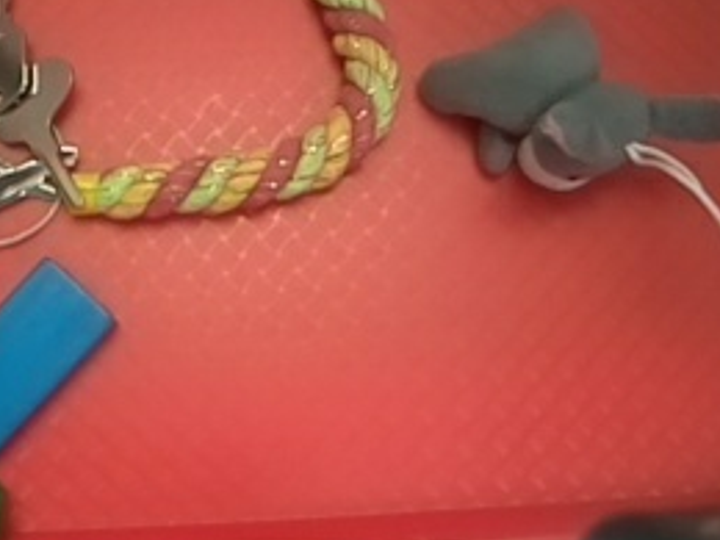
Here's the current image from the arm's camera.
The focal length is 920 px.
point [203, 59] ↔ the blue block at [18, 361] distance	11.0 centimetres.
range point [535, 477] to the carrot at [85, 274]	Not in the image.
